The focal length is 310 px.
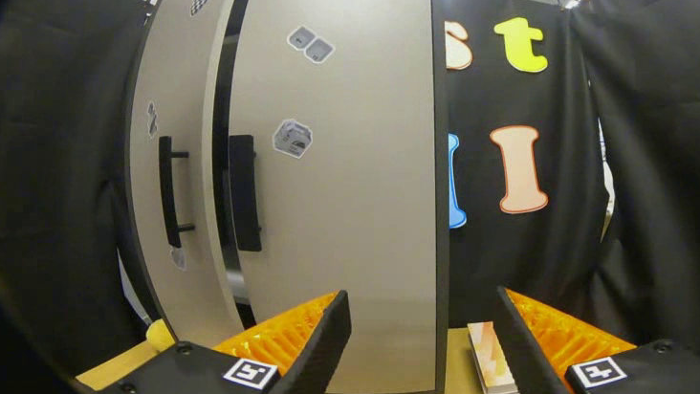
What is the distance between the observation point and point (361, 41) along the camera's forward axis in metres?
0.31

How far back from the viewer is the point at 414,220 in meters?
0.34

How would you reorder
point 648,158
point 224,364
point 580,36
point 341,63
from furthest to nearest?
point 580,36 > point 648,158 > point 341,63 > point 224,364

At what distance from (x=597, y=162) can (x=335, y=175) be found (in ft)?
3.24

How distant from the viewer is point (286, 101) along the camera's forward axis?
1.049 ft

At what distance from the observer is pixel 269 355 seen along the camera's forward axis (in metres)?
0.10

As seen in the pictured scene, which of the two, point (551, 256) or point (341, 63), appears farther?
point (551, 256)

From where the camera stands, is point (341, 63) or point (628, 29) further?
point (628, 29)

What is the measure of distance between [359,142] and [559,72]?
1.03 metres

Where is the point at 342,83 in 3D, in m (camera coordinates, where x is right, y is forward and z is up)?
(-0.012, 0.317, 0.141)

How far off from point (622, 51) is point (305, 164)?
3.347 ft

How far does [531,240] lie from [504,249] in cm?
11.0

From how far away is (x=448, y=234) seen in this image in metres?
0.35

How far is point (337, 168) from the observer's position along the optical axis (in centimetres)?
33.3

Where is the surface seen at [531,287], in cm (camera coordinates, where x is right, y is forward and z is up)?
(59.9, 87.4, -37.8)

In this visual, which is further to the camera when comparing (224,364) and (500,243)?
(500,243)

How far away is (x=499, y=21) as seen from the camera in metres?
0.86

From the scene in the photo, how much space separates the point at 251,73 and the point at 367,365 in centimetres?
46.7

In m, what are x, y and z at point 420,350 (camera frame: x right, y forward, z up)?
(0.086, 0.383, -0.256)

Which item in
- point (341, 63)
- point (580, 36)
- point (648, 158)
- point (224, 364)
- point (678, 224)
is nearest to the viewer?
point (224, 364)

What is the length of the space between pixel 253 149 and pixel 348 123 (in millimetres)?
112

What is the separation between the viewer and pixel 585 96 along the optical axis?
0.80 metres

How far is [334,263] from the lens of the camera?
0.35 m
